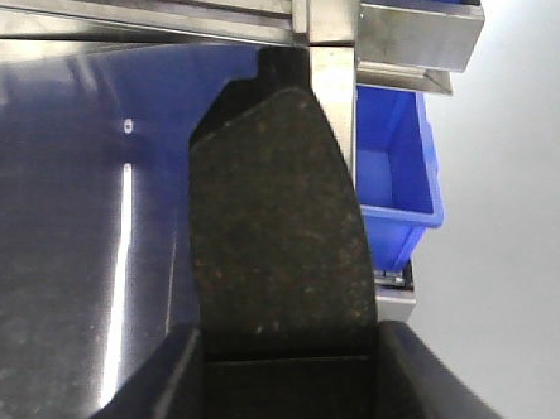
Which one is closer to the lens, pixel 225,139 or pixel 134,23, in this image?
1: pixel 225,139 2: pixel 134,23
1
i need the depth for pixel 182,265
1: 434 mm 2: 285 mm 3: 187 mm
1
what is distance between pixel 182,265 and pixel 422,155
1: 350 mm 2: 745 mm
2
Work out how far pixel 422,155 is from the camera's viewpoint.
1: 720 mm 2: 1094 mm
2
